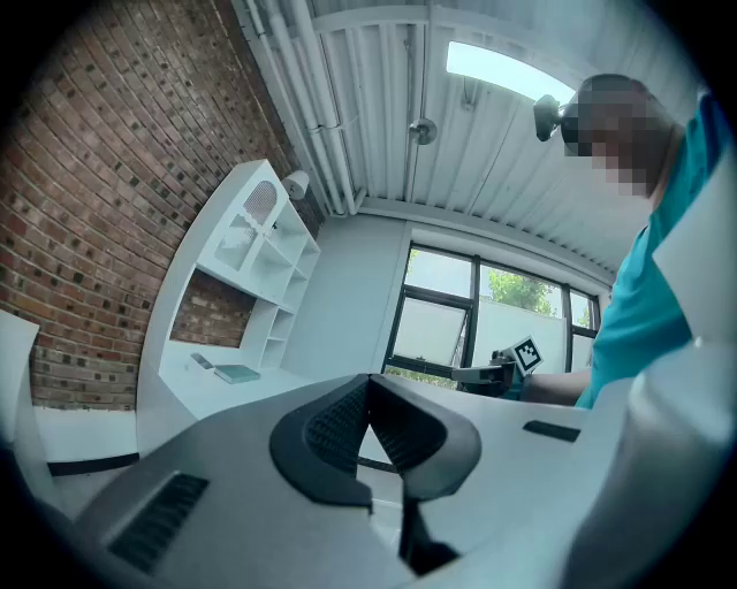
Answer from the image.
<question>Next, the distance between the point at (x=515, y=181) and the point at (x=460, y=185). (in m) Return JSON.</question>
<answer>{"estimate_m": 0.60}</answer>
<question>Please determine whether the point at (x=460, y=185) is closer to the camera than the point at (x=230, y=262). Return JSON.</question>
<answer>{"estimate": false}</answer>
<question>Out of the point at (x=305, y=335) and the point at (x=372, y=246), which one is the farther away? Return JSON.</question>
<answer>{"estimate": "point at (x=372, y=246)"}</answer>
